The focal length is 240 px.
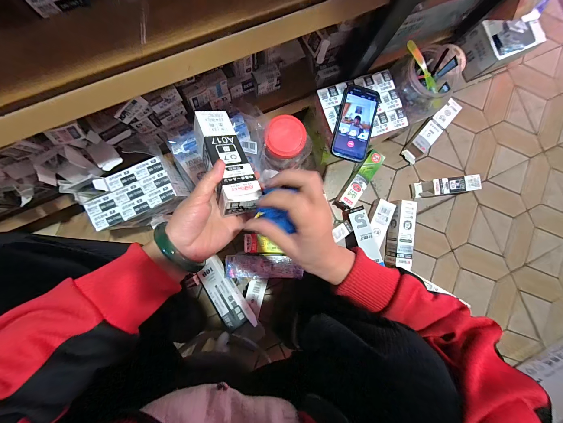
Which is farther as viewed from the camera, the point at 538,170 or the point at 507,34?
the point at 538,170

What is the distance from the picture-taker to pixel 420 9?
19.32 inches

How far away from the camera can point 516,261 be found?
757 millimetres

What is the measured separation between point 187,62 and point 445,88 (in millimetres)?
593

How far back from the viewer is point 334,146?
0.523 m

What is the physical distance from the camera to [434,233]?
739 millimetres

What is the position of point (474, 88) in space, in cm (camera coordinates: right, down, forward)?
(61.9, -39.6, 77.5)

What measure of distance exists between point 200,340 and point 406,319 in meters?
0.547

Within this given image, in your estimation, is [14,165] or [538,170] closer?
[14,165]

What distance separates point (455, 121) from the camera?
75.7cm

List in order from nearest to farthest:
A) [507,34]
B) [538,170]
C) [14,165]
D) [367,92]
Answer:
[14,165], [367,92], [507,34], [538,170]

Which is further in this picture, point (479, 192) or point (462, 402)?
point (479, 192)

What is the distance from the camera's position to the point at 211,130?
33.2 cm

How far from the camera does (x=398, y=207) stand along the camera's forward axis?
68.0 centimetres

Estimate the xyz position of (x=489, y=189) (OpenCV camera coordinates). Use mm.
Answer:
(637, -67, 738)

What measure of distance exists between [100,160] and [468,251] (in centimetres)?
97.5

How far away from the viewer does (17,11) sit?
26.2 centimetres

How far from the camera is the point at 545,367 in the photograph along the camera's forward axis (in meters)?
0.692

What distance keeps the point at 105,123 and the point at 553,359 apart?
126.2 centimetres

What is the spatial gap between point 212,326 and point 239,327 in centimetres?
12.6

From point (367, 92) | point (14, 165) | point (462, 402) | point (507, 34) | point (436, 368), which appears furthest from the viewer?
point (507, 34)

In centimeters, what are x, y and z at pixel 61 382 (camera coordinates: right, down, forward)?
(-20.1, 15.6, 22.0)

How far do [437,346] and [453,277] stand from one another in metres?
0.585
